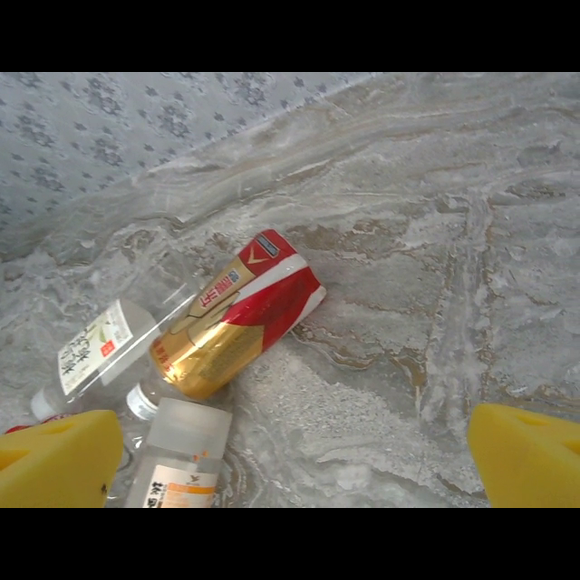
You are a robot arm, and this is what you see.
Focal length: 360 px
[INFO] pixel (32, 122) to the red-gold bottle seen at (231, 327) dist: 43.3 centimeters
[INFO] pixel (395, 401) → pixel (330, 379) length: 5.2 centimeters
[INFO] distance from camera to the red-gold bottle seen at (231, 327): 26.0 centimeters
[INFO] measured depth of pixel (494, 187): 29.9 centimeters
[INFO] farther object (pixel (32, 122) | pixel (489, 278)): pixel (32, 122)
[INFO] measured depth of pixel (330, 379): 27.8 centimeters
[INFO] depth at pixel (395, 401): 25.4 centimeters
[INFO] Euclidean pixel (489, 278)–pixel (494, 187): 8.6 centimeters
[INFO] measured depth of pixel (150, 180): 49.7 centimeters
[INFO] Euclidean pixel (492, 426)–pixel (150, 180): 51.7 centimeters
